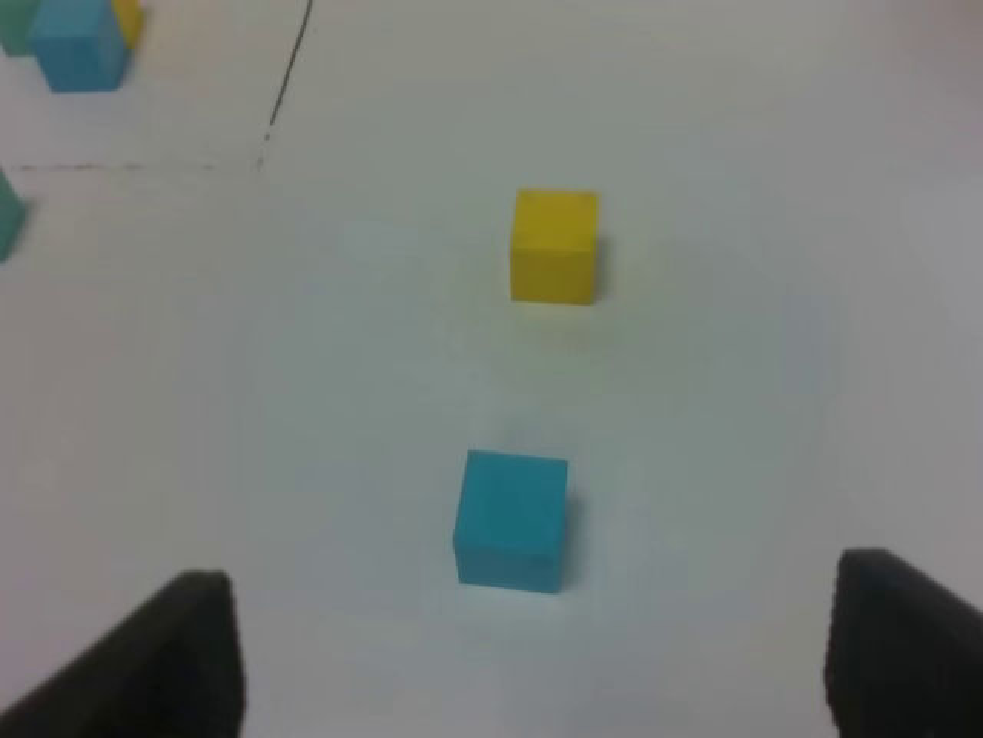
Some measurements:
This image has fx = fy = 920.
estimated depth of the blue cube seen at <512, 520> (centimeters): 34.1
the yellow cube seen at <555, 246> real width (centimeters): 4.0
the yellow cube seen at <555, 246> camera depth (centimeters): 42.9
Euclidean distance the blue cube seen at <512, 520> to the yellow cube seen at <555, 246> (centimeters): 14.5
